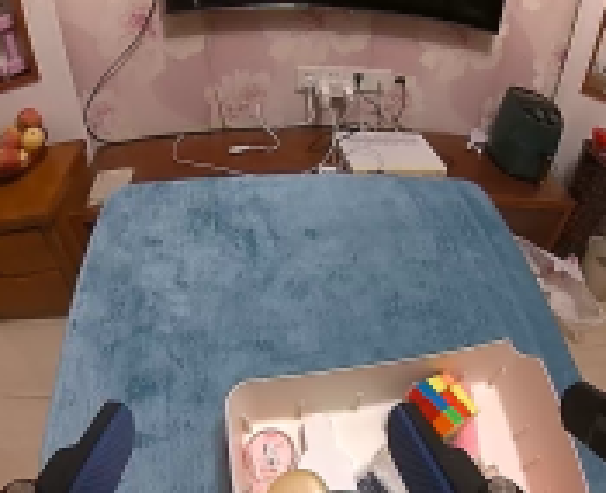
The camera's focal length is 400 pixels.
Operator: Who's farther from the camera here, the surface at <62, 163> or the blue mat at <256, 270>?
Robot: the surface at <62, 163>
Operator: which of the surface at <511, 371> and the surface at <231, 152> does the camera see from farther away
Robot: the surface at <231, 152>
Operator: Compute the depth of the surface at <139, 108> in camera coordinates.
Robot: 1239mm
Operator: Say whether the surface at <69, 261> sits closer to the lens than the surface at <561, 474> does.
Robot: no
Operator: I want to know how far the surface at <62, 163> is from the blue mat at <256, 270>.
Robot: 881mm
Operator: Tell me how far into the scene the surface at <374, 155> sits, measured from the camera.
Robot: 1208mm
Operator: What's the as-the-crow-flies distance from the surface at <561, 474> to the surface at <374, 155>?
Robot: 1046mm
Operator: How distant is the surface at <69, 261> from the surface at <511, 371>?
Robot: 1096mm
